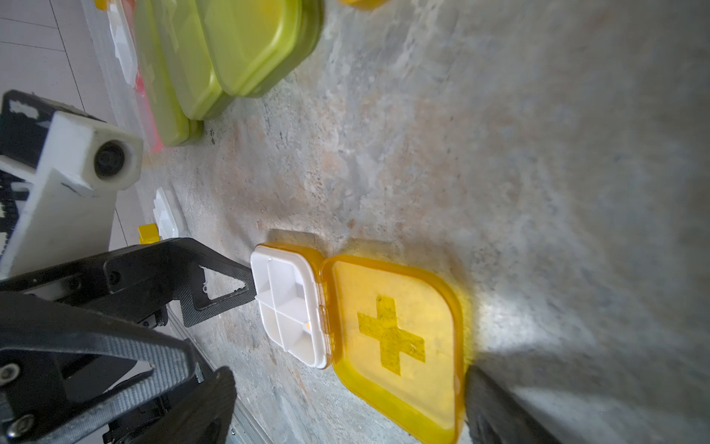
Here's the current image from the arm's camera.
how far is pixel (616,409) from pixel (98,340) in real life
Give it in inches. 6.8
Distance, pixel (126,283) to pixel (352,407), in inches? 6.6
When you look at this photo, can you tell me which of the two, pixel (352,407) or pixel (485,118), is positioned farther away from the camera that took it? pixel (352,407)
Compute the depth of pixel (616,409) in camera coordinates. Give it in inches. 2.7
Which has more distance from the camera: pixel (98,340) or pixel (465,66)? pixel (98,340)
